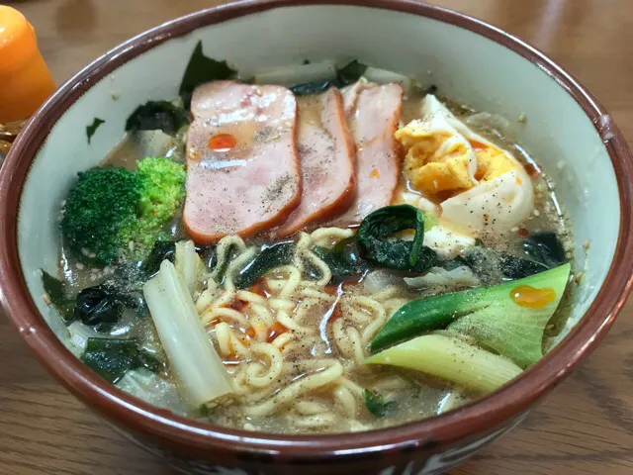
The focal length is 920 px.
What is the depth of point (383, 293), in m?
0.283
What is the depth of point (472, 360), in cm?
24.9
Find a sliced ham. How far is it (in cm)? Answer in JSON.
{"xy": [242, 164], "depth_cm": 31.7}
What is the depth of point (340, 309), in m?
0.280
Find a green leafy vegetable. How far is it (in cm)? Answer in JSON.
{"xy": [484, 316], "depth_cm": 26.0}
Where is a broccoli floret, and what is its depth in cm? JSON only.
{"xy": [122, 210], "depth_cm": 29.5}
